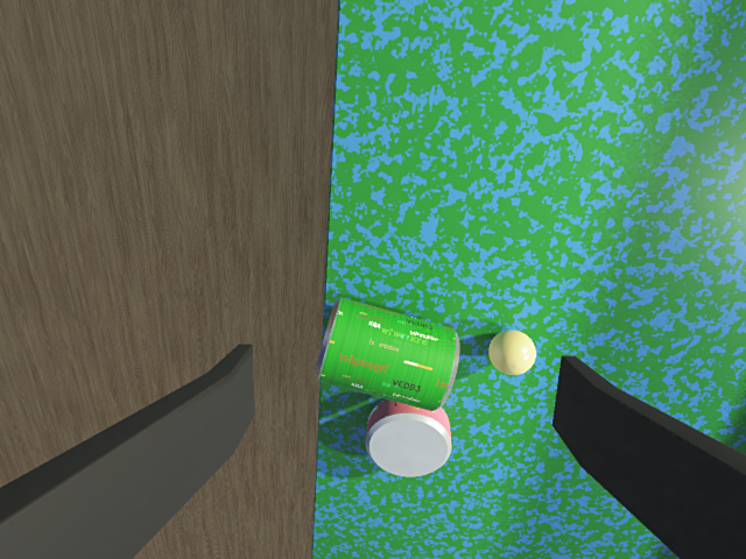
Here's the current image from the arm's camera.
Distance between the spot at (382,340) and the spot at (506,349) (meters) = 0.11 m
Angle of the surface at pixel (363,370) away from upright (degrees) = 84 degrees
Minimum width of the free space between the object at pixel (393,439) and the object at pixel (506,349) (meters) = 0.08 m
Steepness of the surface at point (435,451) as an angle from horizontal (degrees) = 0 degrees
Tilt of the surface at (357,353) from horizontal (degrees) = 26 degrees
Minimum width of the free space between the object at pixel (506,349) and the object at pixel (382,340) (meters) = 0.03 m
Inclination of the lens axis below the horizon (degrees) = 64 degrees
